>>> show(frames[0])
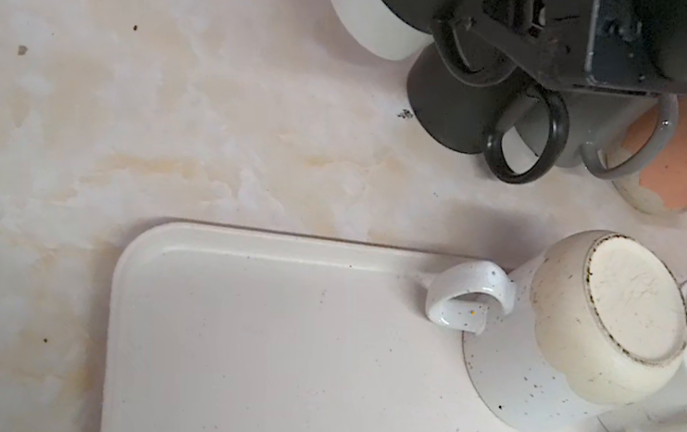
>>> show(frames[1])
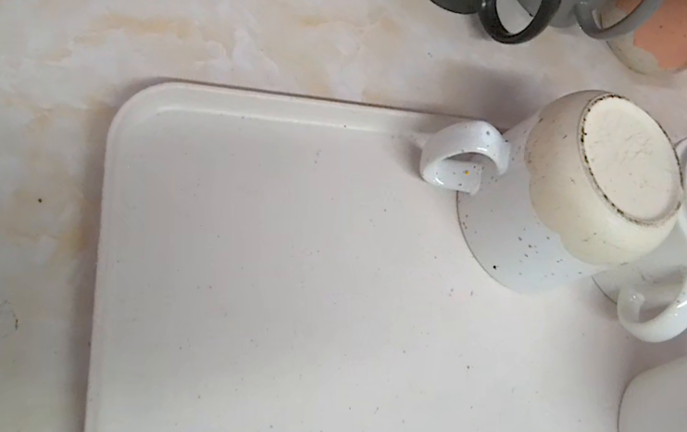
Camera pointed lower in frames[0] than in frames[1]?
no
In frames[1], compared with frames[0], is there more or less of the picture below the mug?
more
